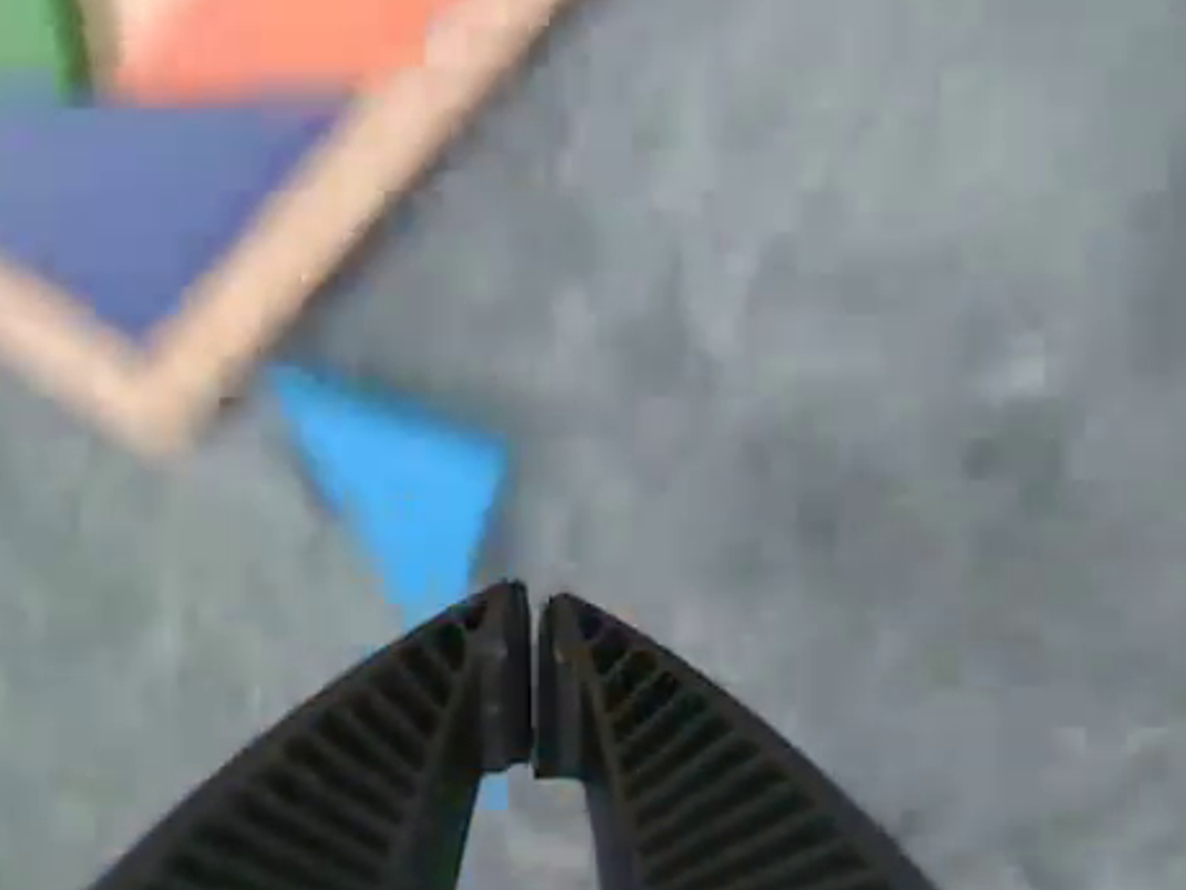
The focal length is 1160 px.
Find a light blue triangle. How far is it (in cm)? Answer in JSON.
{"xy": [416, 478], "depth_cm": 16.1}
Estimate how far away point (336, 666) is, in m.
0.182
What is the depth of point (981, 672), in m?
0.192
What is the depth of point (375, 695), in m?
0.107
